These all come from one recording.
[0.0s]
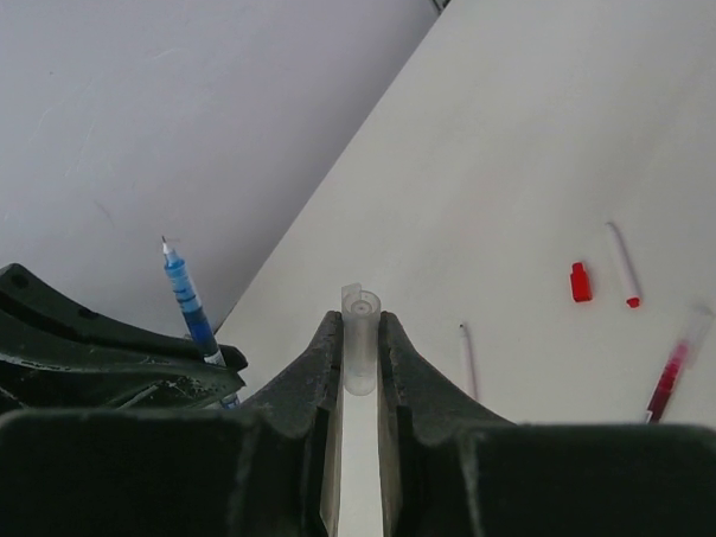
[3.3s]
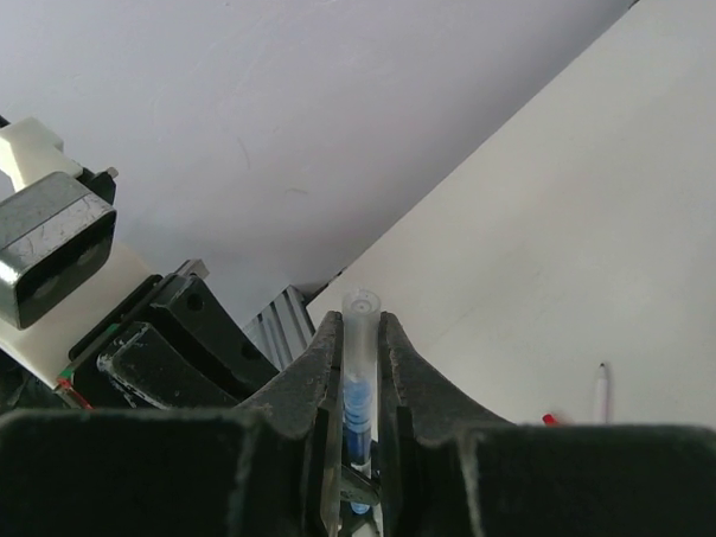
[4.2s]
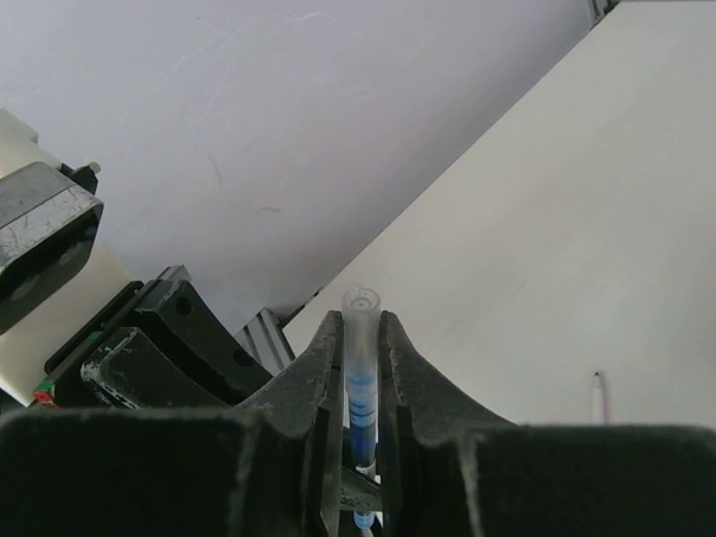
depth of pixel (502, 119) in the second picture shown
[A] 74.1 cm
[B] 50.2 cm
[A] 74.1 cm

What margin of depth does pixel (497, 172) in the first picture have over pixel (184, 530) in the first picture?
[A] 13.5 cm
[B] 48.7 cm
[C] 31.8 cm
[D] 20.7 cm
[B] 48.7 cm

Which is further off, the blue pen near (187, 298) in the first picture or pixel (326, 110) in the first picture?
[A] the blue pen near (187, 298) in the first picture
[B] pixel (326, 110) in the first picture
[B] pixel (326, 110) in the first picture

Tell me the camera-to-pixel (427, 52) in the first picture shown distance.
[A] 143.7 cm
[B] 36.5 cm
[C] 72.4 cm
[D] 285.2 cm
[C] 72.4 cm

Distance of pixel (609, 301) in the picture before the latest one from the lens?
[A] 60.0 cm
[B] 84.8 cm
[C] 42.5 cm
[C] 42.5 cm

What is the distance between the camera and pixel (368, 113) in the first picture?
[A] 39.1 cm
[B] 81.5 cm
[B] 81.5 cm

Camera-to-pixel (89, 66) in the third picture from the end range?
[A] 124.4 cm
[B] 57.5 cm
[B] 57.5 cm

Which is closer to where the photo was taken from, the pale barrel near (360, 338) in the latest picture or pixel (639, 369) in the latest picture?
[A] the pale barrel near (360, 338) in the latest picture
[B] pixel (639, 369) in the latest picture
[A] the pale barrel near (360, 338) in the latest picture

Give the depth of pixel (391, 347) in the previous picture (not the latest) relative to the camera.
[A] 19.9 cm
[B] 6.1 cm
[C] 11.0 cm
[C] 11.0 cm

